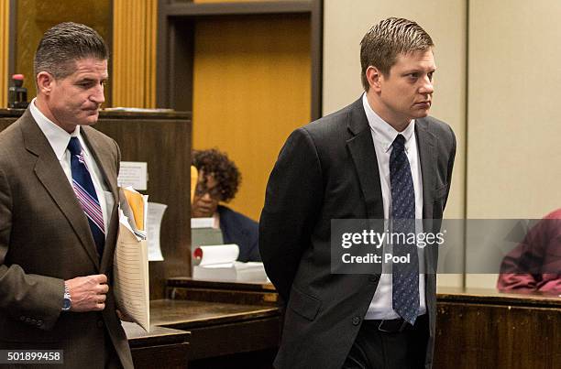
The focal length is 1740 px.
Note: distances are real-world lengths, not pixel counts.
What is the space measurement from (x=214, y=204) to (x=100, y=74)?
16.6 ft

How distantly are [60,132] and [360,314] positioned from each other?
2.77 ft

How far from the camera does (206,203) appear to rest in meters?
9.06

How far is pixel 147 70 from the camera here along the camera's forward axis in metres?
10.2

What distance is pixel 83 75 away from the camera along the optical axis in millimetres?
3997

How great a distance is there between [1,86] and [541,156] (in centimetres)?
305

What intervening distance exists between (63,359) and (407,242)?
959 mm

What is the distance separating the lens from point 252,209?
10.3 meters

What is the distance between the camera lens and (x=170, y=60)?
399 inches

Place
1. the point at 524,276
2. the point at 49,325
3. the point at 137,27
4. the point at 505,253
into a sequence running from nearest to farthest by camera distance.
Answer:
1. the point at 49,325
2. the point at 524,276
3. the point at 505,253
4. the point at 137,27

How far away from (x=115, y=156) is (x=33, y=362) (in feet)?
2.44

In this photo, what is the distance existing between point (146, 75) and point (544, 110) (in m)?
2.90

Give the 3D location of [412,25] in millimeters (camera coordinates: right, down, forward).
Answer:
(337, -405, 4417)

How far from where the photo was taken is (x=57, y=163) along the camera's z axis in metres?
4.02

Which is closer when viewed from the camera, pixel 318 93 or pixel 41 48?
pixel 41 48

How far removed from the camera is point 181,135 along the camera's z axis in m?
6.98

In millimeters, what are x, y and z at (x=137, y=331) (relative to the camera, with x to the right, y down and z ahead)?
(-450, 463, 5447)

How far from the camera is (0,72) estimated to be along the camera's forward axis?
9.45 meters

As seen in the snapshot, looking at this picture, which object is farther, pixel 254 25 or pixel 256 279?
pixel 254 25

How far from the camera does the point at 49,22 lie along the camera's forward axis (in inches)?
381

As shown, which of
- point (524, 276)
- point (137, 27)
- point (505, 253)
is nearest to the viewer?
point (524, 276)

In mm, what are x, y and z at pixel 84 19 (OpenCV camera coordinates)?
(-1116, -941, 9908)

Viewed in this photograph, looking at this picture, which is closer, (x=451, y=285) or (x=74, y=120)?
(x=74, y=120)
